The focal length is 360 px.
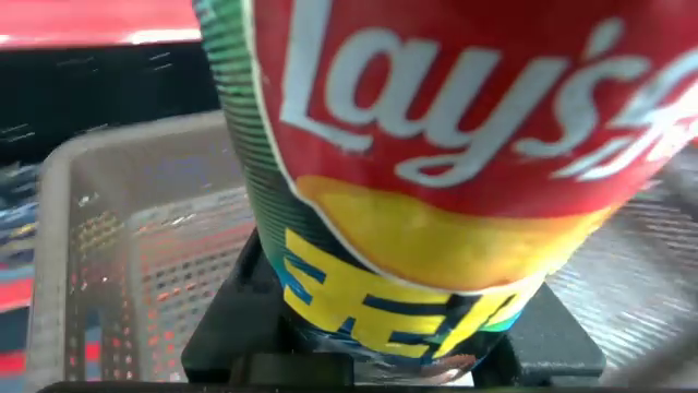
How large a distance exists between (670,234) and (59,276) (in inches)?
21.40

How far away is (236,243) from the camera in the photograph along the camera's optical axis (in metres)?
0.35

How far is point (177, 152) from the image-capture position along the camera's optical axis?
13.17 inches

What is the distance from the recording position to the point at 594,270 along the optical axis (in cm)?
39.4

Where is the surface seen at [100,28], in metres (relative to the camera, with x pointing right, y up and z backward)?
(-0.235, 0.158, -0.349)

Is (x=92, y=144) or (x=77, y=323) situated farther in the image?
(x=92, y=144)

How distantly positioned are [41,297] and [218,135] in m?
0.18

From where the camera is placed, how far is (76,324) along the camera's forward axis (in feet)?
0.72

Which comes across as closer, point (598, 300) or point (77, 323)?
point (77, 323)

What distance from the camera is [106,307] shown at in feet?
0.85

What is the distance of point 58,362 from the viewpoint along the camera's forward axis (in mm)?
196

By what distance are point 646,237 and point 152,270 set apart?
0.51 m

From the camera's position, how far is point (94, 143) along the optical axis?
11.93 inches

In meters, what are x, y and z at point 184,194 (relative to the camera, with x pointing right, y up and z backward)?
(-0.159, -0.001, -0.358)

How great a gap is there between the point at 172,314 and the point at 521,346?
0.957 feet

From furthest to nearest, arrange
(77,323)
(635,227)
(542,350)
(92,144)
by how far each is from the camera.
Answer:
(635,227), (92,144), (77,323), (542,350)

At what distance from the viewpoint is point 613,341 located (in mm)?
342

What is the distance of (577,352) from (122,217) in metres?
0.36

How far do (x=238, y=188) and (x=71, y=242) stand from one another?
6.16 inches

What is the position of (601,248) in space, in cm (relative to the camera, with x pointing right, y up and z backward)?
(29.3, -6.3, -41.5)

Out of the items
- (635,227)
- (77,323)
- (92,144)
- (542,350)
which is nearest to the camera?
(542,350)

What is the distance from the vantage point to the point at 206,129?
1.105 feet
